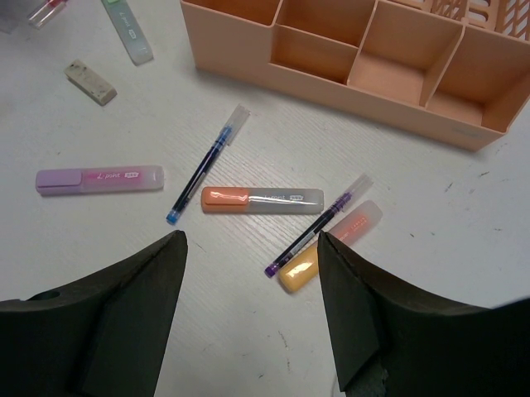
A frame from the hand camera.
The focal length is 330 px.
If an object at the centre and the purple highlighter located at <81, 181> were listed from left to right, would the purple highlighter located at <81, 181> be listed before or after the centre object?
(A) before
(B) after
(A) before
Asked to hand over the left-hand one of the two as seen in the picture, which would you give, the orange highlighter located at <367, 215> or the purple highlighter located at <81, 181>?
(A) the orange highlighter
(B) the purple highlighter
(B) the purple highlighter
In photo terms, if a rope tied to the orange highlighter located at <367, 215> is pulled leftwards, does the orange highlighter located at <367, 215> move away from the centre or toward the centre?
(A) toward the centre
(B) away from the centre
(A) toward the centre
